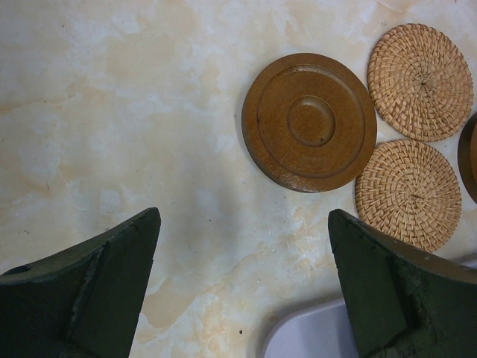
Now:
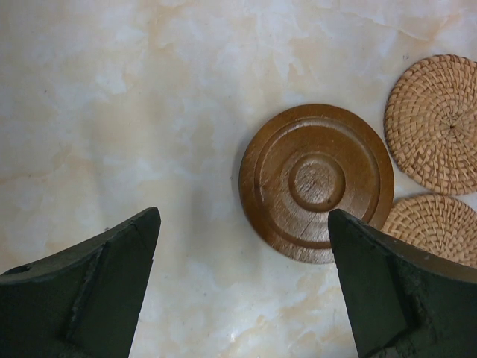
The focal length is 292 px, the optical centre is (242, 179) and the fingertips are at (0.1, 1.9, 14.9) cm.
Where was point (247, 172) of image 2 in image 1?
[251, 107]
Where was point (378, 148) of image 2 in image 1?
[363, 95]
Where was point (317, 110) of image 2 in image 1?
[311, 59]
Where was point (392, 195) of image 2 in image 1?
[375, 136]
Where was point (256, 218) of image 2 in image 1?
[258, 148]
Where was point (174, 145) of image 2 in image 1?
[183, 83]
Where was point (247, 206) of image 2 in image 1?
[250, 138]
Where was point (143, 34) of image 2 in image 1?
out of view
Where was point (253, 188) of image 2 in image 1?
[255, 122]
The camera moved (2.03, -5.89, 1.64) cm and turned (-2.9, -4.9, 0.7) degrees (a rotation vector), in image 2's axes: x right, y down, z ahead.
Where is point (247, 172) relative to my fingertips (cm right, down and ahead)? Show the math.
Same point in image 1: (251, 107)
Lens distortion: small
Without the rotation = (251, 107) rotated by (2.9, 4.9, -0.7) degrees = (275, 90)
Disparity in y = 90 − 172 = -82 px
Pixels from centre = 90 − 179 = -89 px
Depth = (focal length × move down − pixels from centre × move ahead) ÷ disparity = (292 × (-5.89) − (-89) × 1.64) ÷ (-82) = (-1719.88 − (-145.96)) ÷ (-82) = -1573.92 ÷ (-82) = 19.2 cm
Right of the camera = (x − centre x) × depth ÷ focal length = (247 − 242) × 19.2 ÷ 292 = 0.3 cm
Down from the camera = (y − centre y) × depth ÷ focal length = (172 − 179) × 19.2 ÷ 292 = -0.5 cm
From the fingertips = (right, down, depth) − fingertips = (0.3, -0.5, 19.2) − (0.1, 1.9, 14.9) = (0.2, -2.4, 4.3) cm
Between the fingers? no
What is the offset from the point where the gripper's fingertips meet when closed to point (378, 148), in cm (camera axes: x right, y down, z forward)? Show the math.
Same point in image 1: (363, 95)
Lens distortion: small
Without the rotation = (363, 95) rotated by (2.9, 4.9, -0.7) degrees = (395, 73)
Disparity in y = 73 − 148 = -75 px
Pixels from centre = 73 − 179 = -106 px
Depth = (focal length × move down − pixels from centre × move ahead) ÷ disparity = (292 × (-5.89) − (-106) × 1.64) ÷ (-75) = (-1719.88 − (-173.84)) ÷ (-75) = -1546.04 ÷ (-75) = 20.6 cm
Right of the camera = (x − centre x) × depth ÷ focal length = (378 − 242) × 20.6 ÷ 292 = 9.6 cm
Down from the camera = (y − centre y) × depth ÷ focal length = (148 − 179) × 20.6 ÷ 292 = -2.2 cm
From the fingertips = (right, down, depth) − fingertips = (9.6, -2.2, 20.6) − (0.1, 1.9, 14.9) = (9.5, -4.1, 5.7) cm
Between the fingers? no
